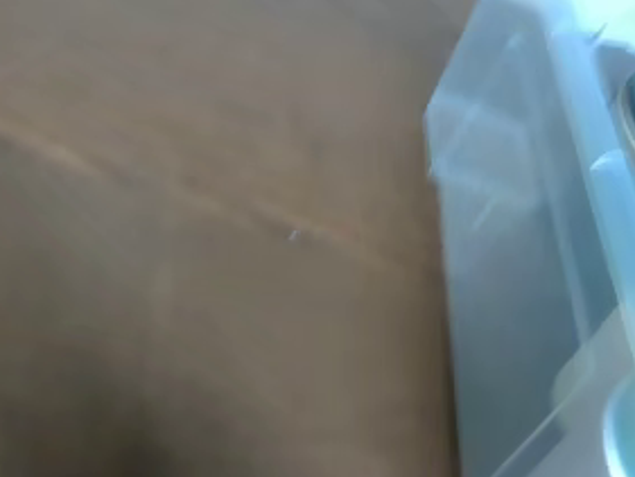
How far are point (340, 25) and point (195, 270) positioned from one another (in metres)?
0.252

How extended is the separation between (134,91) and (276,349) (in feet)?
0.528

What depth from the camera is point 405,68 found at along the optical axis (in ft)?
1.643

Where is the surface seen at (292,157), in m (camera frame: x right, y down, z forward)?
(-0.014, -0.043, 0.394)

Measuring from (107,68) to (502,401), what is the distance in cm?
25.6

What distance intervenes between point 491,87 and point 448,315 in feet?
0.370

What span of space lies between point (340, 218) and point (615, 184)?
169mm

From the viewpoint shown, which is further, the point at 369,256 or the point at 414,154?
the point at 414,154

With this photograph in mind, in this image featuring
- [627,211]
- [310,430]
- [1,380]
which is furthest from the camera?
[310,430]

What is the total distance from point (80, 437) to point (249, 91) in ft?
0.759

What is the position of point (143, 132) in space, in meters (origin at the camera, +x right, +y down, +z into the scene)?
(-0.086, -0.052, 0.363)

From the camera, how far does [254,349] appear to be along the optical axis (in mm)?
302

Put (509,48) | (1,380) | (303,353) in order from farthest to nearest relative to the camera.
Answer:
(509,48) → (303,353) → (1,380)

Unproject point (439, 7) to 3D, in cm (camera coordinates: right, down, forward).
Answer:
(9.2, -17.5, 57.8)

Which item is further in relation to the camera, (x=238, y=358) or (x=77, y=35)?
(x=77, y=35)

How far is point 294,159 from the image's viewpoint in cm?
39.4

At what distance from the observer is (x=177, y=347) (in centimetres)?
28.8

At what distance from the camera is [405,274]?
14.46 inches

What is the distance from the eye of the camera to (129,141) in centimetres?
35.4

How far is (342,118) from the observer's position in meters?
0.436

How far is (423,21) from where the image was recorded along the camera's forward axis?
554 millimetres

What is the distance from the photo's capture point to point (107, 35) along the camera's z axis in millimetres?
402
